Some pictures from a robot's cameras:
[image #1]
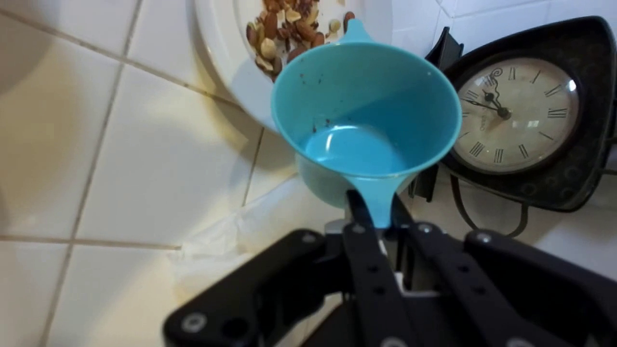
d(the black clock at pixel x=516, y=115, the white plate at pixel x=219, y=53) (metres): 0.30
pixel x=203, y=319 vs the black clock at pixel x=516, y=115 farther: black clock at pixel x=516, y=115
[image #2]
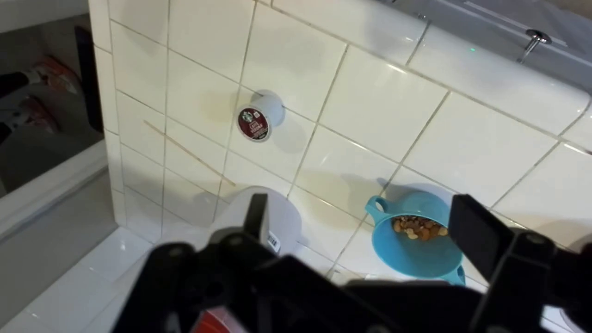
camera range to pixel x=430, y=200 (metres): 0.38
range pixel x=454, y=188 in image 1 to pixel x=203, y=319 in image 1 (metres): 0.39
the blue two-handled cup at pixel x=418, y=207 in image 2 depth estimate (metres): 0.37
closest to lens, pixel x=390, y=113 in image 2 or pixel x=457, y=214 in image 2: pixel x=457, y=214 in image 2
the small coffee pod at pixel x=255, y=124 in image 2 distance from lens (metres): 0.40
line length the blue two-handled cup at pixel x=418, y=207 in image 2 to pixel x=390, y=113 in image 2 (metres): 0.11
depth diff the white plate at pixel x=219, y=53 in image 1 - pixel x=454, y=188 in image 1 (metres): -0.18
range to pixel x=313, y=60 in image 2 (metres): 0.38
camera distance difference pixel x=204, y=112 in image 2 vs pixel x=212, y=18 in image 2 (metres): 0.08
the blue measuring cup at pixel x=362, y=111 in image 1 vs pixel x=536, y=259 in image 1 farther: blue measuring cup at pixel x=362, y=111 in image 1
